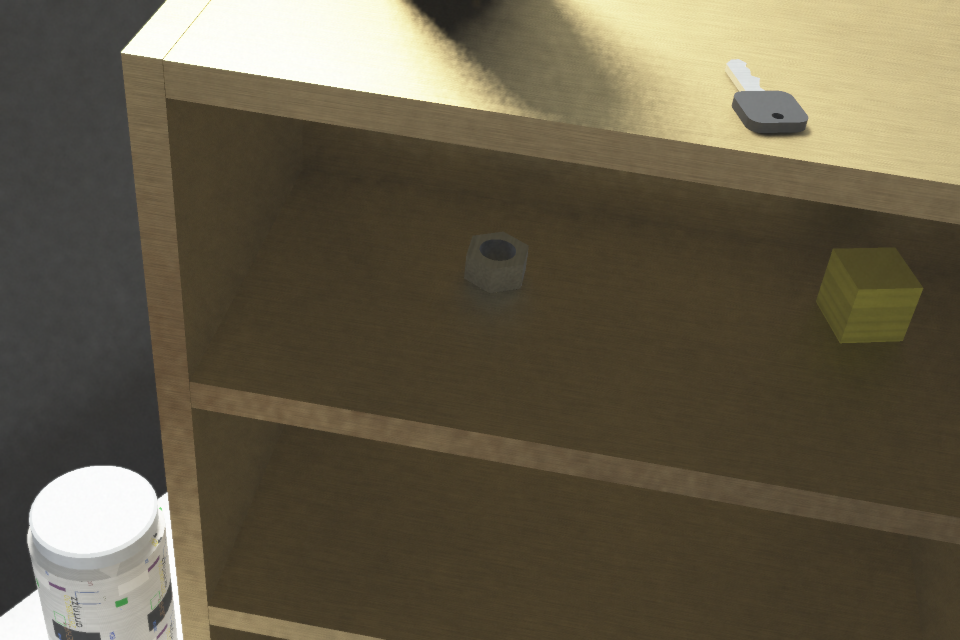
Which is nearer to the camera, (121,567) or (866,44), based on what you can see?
(866,44)

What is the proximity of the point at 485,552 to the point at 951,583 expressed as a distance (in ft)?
0.714

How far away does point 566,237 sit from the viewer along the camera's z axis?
0.585m

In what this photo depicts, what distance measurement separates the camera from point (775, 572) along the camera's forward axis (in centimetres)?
61.7

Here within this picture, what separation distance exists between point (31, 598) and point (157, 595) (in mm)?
156

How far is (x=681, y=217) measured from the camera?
593 millimetres

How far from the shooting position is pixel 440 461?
0.657m

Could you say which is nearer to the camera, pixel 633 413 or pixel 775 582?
pixel 633 413

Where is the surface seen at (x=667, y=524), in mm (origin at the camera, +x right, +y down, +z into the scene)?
(96, 105, 636)

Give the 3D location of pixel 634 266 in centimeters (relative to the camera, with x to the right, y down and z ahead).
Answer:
(7.1, -2.5, 57.1)

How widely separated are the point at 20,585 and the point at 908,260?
2.712ft

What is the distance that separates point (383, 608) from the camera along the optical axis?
0.579 metres

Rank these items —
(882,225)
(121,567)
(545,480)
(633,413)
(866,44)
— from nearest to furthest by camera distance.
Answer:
(866,44) < (633,413) < (882,225) < (545,480) < (121,567)

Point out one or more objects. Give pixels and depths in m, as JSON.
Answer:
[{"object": "key", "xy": [763, 104], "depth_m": 0.402}, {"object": "cube", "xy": [868, 295], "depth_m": 0.524}]

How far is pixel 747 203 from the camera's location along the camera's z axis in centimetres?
58.3

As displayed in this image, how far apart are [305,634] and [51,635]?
333 mm

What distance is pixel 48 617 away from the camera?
814mm

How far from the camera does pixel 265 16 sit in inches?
16.88
